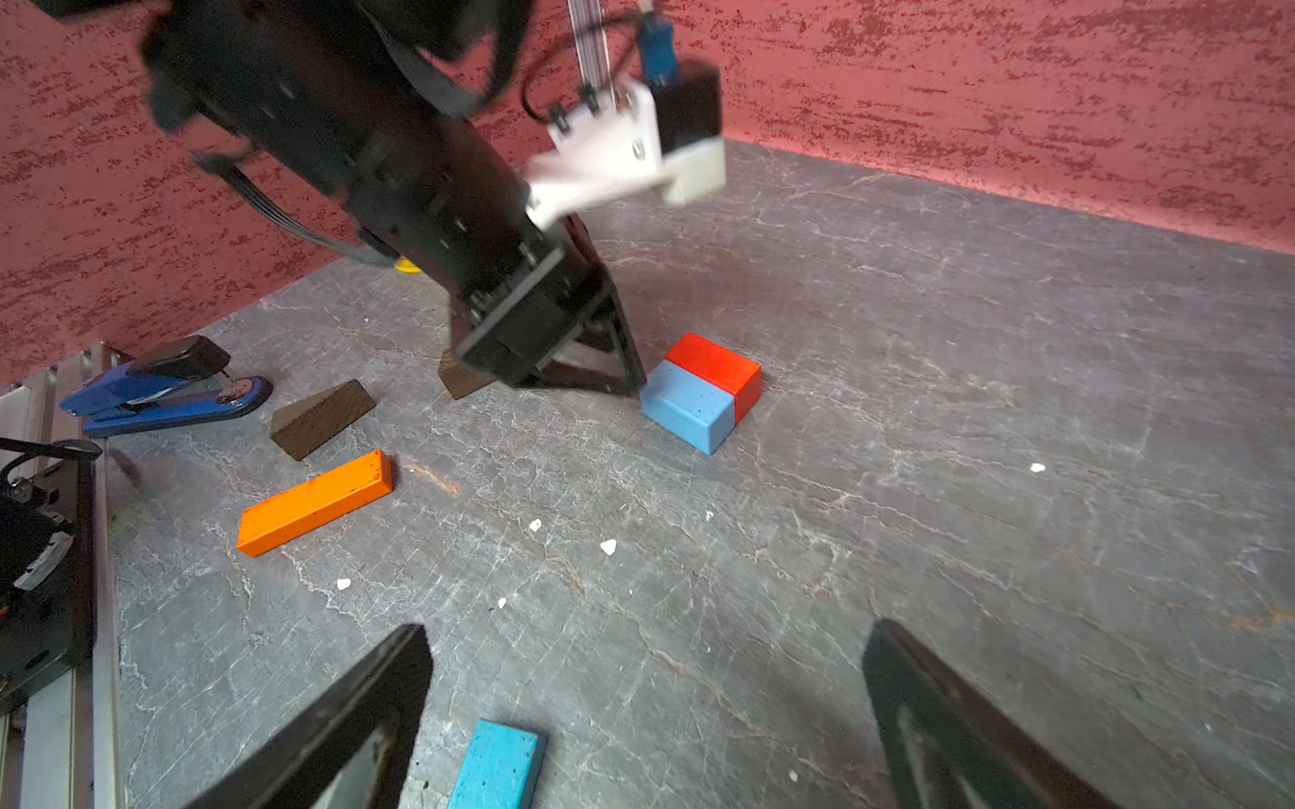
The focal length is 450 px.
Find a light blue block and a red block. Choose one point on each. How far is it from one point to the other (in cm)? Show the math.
Light blue block: at (680, 400), depth ≈ 28.3 cm
Red block: at (708, 361), depth ≈ 30.0 cm
Gap in the image plane ≈ 3.1 cm
Depth gap = 30.0 − 28.3 = 1.7 cm
Total distance = √(gap in the image plane² + depth gap²) = √(3.1² + 1.7²) = 3.5 cm
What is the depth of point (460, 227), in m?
0.173
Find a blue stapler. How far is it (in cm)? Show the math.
Pixel: (168, 389)
Edge pixels: (159, 348), (170, 426)
Size in the image = √((170 − 159)² + (426 − 348)²) = 79 px
Actual size ≈ 6.5 cm
Distance = focal length × actual size / size in the image = 450 × 6.5 / 79 = 37.0 cm
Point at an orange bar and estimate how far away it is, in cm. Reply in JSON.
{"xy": [294, 512], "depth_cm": 28.9}
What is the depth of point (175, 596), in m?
0.279
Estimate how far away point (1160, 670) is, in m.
0.187
